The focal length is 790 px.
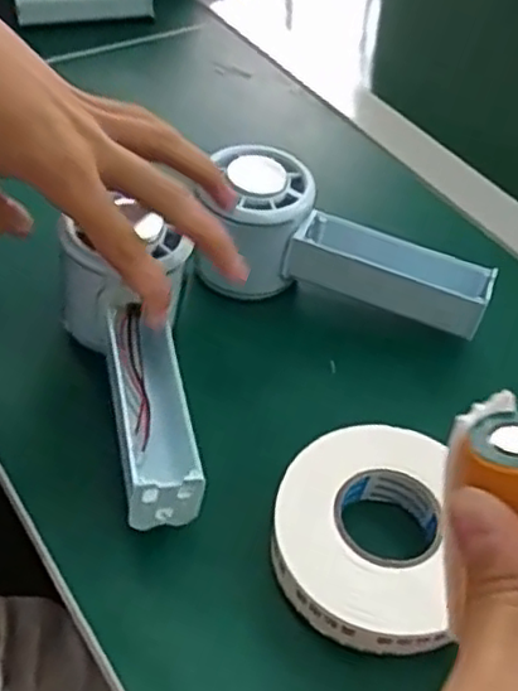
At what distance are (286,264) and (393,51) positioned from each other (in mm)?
852

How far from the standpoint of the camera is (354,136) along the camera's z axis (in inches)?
20.81

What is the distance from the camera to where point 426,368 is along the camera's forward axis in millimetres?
388

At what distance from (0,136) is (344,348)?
0.192 metres

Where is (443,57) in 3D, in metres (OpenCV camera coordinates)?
(0.253, -0.395, 1.072)

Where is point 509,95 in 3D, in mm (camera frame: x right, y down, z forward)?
(337, -336, 1046)

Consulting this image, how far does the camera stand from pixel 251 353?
391 millimetres

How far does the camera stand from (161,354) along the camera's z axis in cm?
33.7

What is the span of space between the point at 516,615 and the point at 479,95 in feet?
3.473

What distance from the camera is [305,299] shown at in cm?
41.0

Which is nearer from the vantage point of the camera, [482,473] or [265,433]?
[482,473]

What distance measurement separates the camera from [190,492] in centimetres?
28.9

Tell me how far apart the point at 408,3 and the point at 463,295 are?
0.773 meters

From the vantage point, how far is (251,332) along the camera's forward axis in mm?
400

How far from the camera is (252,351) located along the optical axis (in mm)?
392

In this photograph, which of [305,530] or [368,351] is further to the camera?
[368,351]

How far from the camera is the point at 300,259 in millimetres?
398

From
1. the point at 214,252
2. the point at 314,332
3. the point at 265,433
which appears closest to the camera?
the point at 214,252

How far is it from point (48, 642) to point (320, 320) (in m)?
0.249

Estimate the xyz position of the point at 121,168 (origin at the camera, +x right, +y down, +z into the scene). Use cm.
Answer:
(-5.5, -7.1, 32.0)

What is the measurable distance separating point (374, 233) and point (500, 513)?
0.795 feet

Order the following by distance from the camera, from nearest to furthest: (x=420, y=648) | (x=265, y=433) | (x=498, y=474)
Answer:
(x=498, y=474) < (x=420, y=648) < (x=265, y=433)

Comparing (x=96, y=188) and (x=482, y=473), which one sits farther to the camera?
(x=96, y=188)
